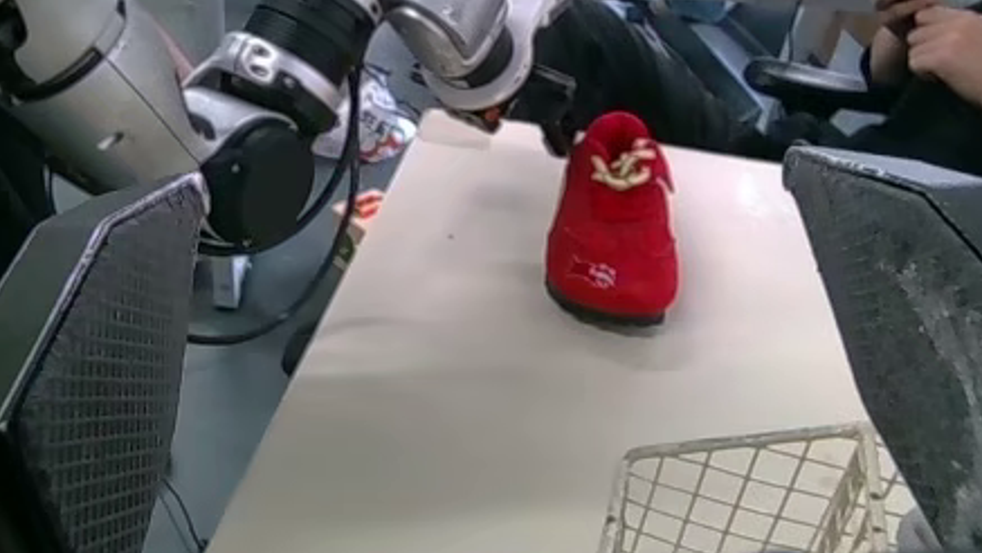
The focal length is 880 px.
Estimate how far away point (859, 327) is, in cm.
8.7
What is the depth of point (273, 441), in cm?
40.2
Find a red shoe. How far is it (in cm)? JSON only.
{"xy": [612, 261], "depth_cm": 48.8}
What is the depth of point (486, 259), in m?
0.543
